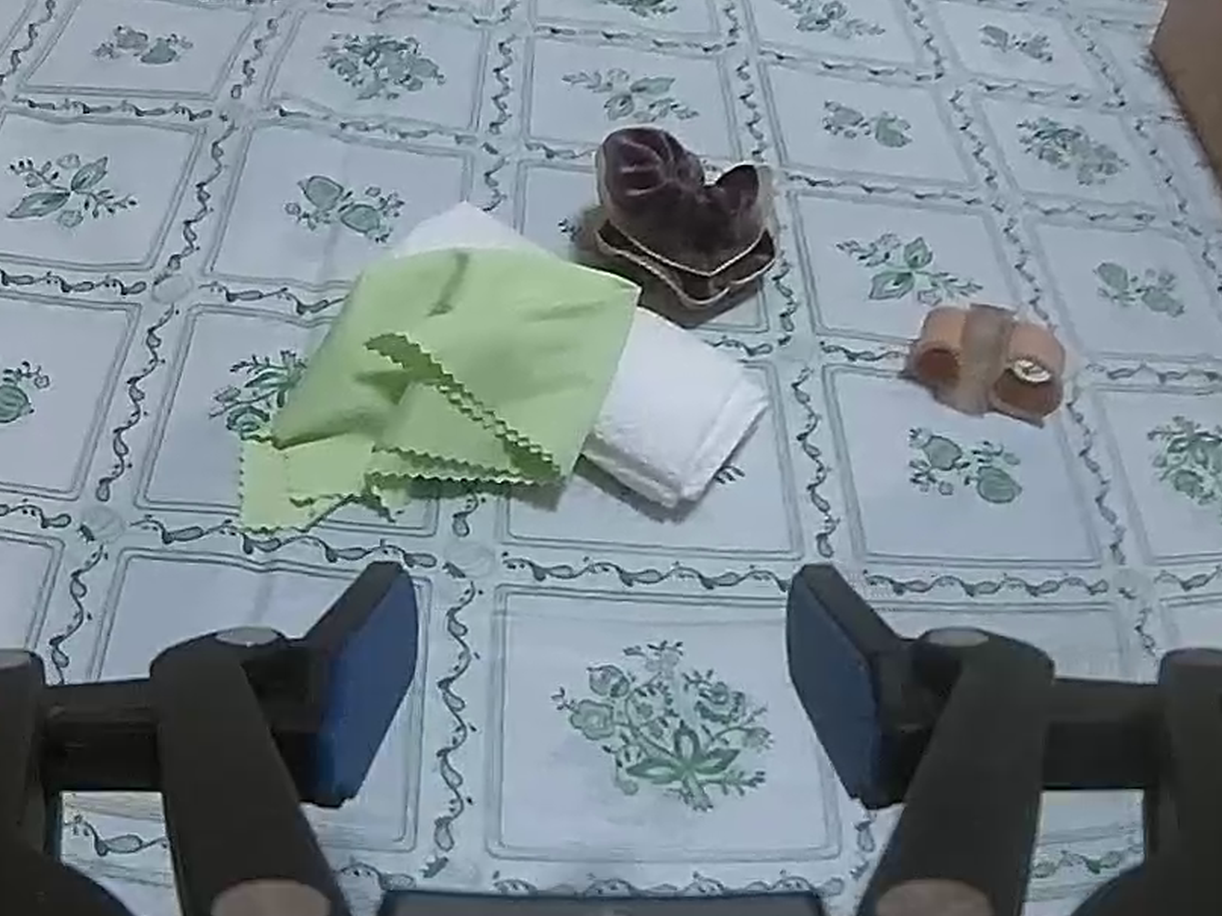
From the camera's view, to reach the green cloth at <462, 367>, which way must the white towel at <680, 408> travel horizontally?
Left.
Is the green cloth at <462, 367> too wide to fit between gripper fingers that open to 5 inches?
Nope.
